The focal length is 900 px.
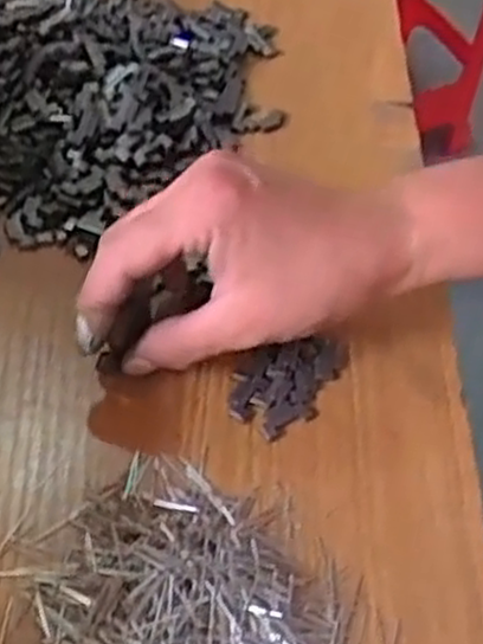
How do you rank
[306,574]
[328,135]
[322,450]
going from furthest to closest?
[328,135]
[322,450]
[306,574]

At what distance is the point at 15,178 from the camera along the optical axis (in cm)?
42.7

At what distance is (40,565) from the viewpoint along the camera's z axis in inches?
12.39

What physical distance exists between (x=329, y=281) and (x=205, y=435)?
3.19 inches

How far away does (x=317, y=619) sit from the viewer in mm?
312

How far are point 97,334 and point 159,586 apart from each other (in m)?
0.095

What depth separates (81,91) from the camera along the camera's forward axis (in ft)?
1.437

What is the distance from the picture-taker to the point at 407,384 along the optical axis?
390 mm

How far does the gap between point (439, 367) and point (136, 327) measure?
0.441ft

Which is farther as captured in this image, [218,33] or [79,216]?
[218,33]

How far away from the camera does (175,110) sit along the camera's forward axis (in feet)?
1.485

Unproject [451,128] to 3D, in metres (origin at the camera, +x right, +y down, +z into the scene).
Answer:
(0.366, -0.335, 1.602)

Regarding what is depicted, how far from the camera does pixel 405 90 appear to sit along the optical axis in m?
0.513

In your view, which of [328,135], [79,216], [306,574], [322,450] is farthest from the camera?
[328,135]

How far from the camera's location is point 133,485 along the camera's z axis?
0.339 metres

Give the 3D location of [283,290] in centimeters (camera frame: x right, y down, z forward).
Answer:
(1.5, -1.1, 33.0)

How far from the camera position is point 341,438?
367mm

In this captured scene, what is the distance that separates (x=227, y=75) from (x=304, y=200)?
0.622ft

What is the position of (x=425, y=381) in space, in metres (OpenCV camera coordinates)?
(0.080, 0.026, 0.393)

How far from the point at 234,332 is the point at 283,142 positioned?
0.179m

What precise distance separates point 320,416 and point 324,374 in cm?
2.0

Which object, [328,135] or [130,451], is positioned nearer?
[130,451]

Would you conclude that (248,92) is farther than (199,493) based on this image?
Yes
